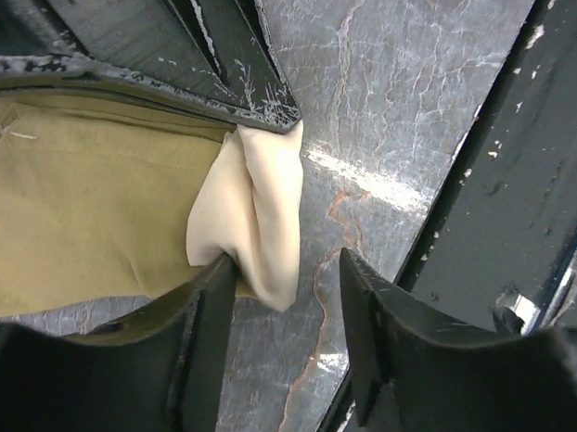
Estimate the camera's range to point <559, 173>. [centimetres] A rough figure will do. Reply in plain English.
It's roughly 17 cm from the lens.
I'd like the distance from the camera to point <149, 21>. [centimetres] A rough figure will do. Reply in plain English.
About 9 cm.
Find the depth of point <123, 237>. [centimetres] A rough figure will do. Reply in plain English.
Point <123, 237> sits about 15 cm away.
